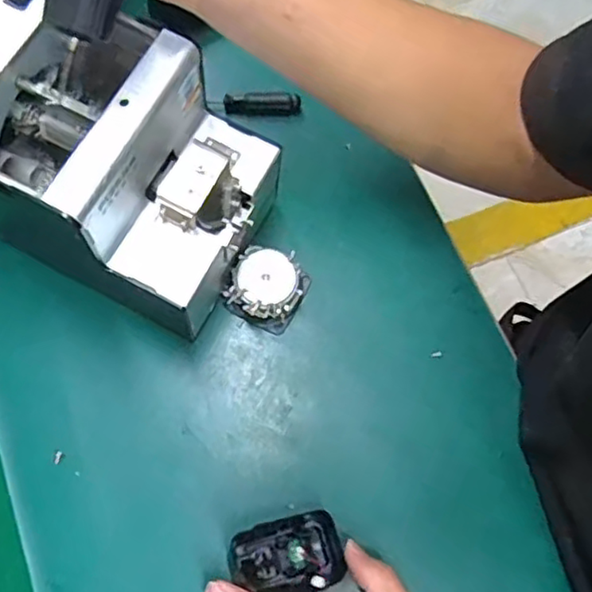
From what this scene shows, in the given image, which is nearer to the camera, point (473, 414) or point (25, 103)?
point (25, 103)

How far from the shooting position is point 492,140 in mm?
374

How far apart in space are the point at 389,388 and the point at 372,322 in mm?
47

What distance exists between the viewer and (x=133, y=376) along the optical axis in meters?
0.43

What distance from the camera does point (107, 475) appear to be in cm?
41.2

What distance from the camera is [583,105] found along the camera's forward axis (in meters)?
0.31

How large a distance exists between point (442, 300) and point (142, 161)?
0.23m

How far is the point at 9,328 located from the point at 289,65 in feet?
0.86

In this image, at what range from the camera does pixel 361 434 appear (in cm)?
43.1

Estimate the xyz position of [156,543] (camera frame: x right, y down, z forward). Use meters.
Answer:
(-0.089, 0.156, 0.402)

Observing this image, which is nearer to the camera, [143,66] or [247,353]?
[143,66]

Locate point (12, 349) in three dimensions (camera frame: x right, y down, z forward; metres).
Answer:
(-0.197, 0.037, 0.434)

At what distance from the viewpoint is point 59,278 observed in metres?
0.45

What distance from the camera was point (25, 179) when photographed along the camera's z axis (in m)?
0.41

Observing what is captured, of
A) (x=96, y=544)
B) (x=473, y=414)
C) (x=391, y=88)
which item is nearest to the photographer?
(x=391, y=88)

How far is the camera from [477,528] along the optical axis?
420mm

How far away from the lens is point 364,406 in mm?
436

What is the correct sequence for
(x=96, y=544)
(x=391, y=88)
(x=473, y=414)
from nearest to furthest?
(x=391, y=88), (x=96, y=544), (x=473, y=414)

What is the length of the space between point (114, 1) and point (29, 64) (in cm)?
8.7

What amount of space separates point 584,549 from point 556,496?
32 millimetres

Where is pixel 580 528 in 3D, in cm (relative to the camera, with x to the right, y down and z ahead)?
(16.9, 13.8, 39.1)

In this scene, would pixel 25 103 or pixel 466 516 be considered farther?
pixel 466 516

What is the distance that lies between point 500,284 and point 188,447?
0.98m
